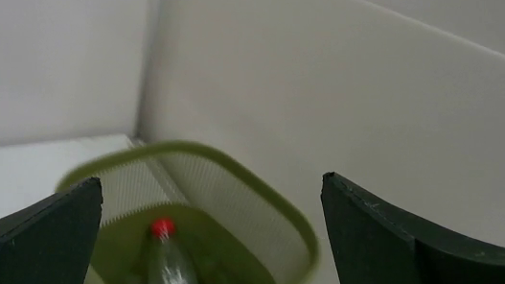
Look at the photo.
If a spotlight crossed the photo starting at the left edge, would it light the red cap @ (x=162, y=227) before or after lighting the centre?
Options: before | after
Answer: before
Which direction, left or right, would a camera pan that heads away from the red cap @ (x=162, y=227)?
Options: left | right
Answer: right
